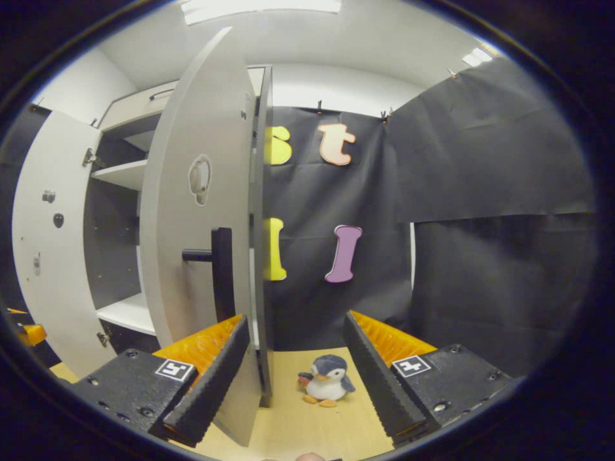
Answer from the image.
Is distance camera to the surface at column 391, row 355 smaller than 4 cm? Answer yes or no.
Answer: no
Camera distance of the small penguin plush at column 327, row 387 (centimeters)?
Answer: 41.8 cm
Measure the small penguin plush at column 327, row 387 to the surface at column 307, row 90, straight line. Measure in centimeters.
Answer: 160.5 cm
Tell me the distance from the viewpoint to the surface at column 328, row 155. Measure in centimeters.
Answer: 94.9 cm
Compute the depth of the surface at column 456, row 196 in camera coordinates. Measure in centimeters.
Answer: 55.8 cm
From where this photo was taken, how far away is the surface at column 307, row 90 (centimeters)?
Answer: 98.8 cm
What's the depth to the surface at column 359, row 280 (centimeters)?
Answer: 95.1 cm
